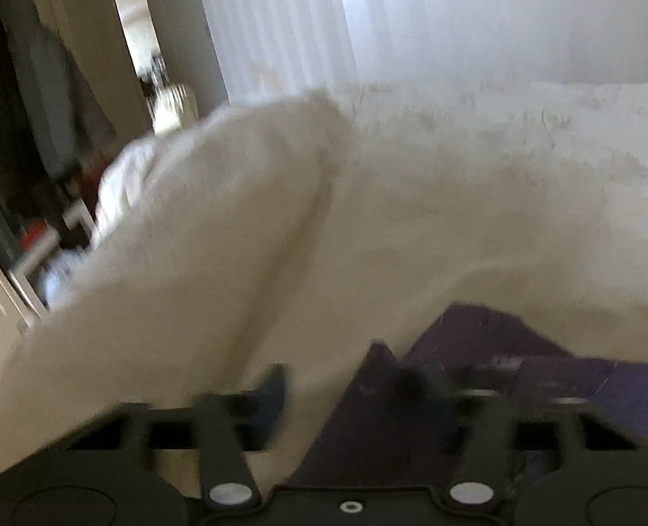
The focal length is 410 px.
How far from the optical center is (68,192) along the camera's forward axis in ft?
5.014

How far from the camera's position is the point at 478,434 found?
0.072 m

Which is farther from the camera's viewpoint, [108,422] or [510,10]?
[510,10]

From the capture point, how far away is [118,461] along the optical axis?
61 mm

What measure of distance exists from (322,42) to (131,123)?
142.1 centimetres

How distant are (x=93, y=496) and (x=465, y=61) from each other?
142.5 cm

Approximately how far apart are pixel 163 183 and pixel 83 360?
189mm

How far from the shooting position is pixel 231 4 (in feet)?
4.743

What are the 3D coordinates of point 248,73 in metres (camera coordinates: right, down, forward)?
(-0.338, -0.821, 1.626)

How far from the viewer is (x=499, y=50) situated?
1136 mm

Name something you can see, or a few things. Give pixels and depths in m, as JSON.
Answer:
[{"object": "ridge", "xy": [194, 250], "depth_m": 0.296}]

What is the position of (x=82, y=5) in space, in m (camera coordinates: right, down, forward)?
(-1.434, -1.515, 1.725)

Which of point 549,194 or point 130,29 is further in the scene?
point 130,29

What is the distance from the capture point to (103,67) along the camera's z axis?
194.8 centimetres

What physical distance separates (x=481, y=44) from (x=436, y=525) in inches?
55.65

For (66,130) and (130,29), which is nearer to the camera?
(66,130)

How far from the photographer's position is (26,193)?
4.495ft

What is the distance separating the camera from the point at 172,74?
2.802 metres
